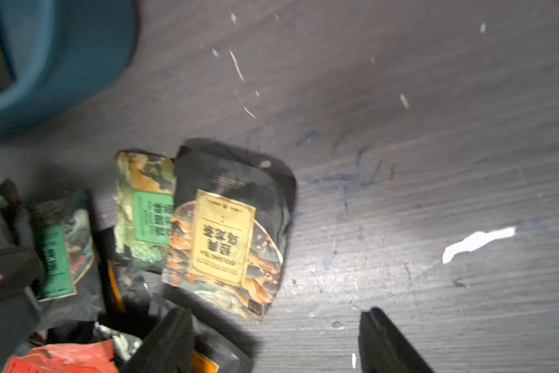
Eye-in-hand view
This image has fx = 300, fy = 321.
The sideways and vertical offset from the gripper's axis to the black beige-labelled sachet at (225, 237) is 0.037 m left and 0.041 m down.
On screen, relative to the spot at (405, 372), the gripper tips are higher.
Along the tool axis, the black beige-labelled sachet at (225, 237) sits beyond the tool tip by 0.080 m.
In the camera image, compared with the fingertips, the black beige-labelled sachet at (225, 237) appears higher.
